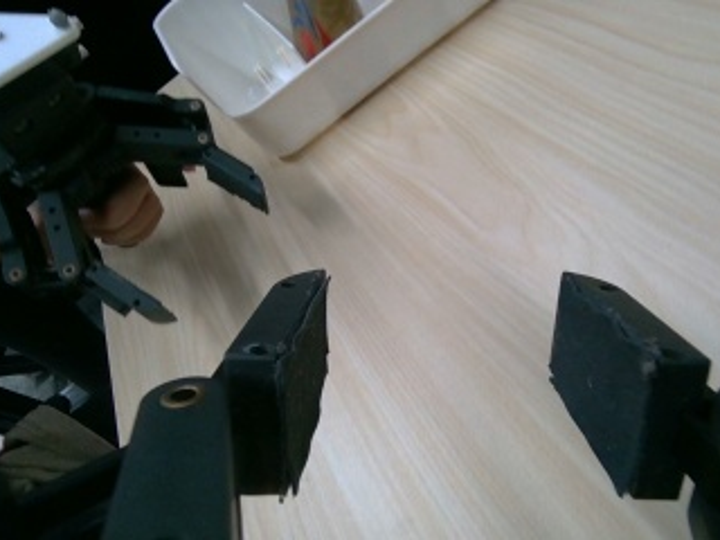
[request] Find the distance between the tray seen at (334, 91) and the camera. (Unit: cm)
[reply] approx. 33 centimeters
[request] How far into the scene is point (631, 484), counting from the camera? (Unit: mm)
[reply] approx. 72 millimeters
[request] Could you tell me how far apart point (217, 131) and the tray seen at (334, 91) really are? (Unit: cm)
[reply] approx. 15 centimeters
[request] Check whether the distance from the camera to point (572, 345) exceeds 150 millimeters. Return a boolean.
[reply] false
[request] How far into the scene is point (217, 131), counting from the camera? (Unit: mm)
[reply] approx. 438 millimeters
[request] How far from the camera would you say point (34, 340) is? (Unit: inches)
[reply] approx. 21 inches
